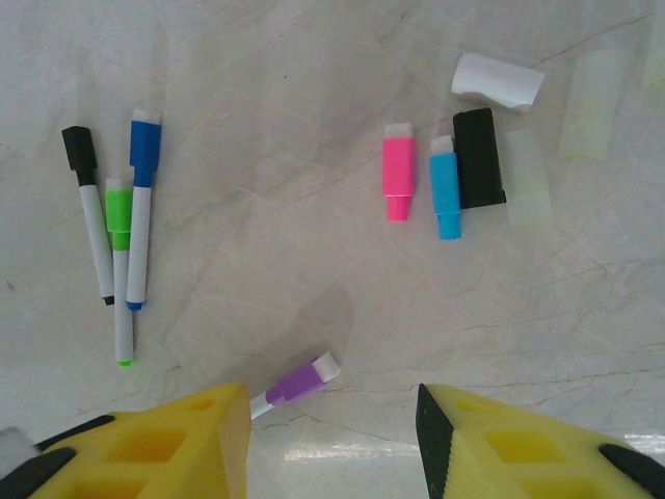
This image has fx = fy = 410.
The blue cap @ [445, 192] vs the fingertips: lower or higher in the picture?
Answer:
The blue cap @ [445, 192] is higher in the picture.
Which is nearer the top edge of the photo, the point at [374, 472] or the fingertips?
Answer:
The fingertips are nearer the top of the photo than the point at [374, 472].
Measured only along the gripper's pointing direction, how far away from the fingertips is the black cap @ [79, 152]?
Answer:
17.2 cm.
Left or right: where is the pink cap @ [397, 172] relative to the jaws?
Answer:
That's right.
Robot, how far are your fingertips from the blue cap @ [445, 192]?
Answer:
The blue cap @ [445, 192] is 10.3 cm away.
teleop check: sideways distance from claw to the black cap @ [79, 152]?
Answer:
14.9 cm to the left.
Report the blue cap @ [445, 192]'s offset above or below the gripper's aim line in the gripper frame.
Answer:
Shift 2.1 cm up.
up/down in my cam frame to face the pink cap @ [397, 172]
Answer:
Camera frame says up.
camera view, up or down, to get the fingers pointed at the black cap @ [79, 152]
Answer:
Needs to go up.
